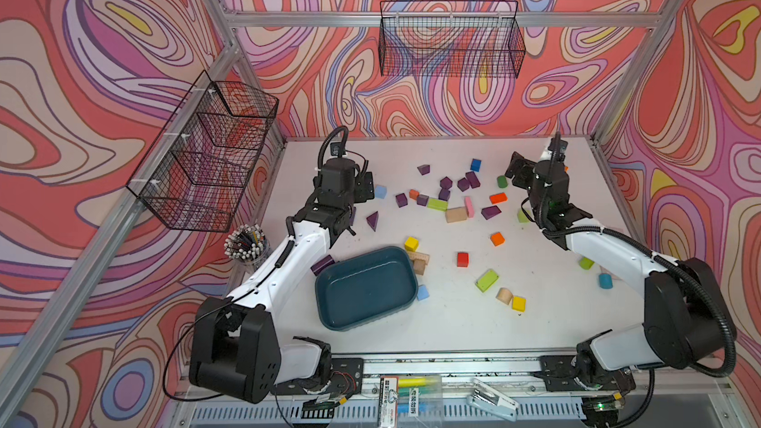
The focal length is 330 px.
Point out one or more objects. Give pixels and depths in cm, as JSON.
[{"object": "lime green long brick", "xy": [441, 205], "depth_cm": 103.9}, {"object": "purple cube brick", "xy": [473, 181], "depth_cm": 109.6}, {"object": "natural wood block", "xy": [454, 215], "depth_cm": 101.7}, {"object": "round wood brick", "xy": [504, 294], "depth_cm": 86.1}, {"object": "yellow cube brick", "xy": [519, 304], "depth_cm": 85.3}]
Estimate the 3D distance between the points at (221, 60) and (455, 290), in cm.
87.4
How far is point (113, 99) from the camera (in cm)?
59.8
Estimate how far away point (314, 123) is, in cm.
121.4
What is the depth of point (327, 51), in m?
1.00
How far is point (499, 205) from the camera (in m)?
1.04
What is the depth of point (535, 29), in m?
0.97
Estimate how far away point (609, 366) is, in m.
0.62
